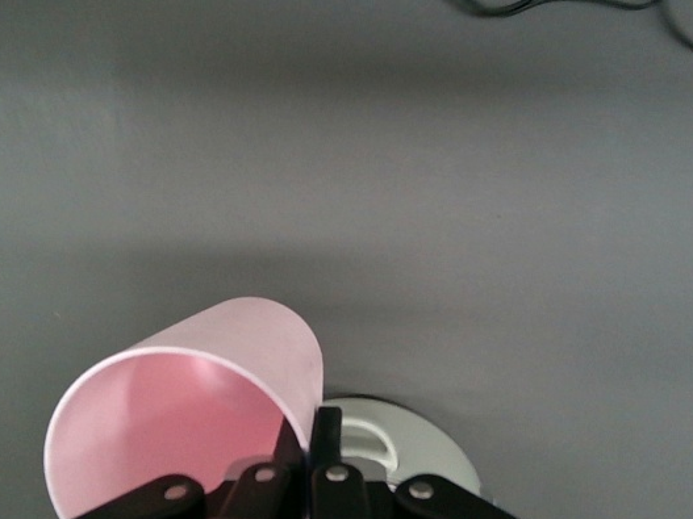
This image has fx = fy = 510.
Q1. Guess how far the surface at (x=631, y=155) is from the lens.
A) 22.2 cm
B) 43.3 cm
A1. B) 43.3 cm

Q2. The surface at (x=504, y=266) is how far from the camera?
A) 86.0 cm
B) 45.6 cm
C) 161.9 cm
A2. B) 45.6 cm

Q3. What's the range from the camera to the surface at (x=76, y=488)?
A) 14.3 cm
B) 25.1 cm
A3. A) 14.3 cm

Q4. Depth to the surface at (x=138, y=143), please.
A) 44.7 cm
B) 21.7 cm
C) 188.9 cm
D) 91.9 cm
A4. A) 44.7 cm

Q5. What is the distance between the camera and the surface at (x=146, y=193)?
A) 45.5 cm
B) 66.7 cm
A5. A) 45.5 cm

